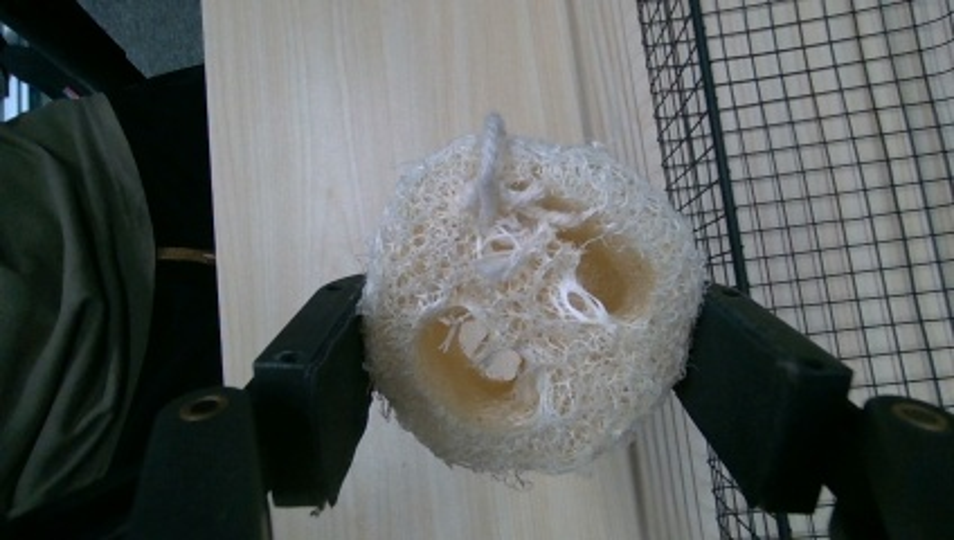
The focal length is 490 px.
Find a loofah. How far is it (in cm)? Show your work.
Position in the image: (532, 300)
Opposite edges: (479, 469), (577, 146)
Apparent size = sqrt((577 - 479)^2 + (469 - 146)^2) = 338 px
Real size ≈ 5.1 cm
Depth = focal length * real size / apparent size = 490 * 5.1 / 338 = 7.4 cm
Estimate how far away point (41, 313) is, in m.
0.316
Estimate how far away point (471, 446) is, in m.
0.075
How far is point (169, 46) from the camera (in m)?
0.996
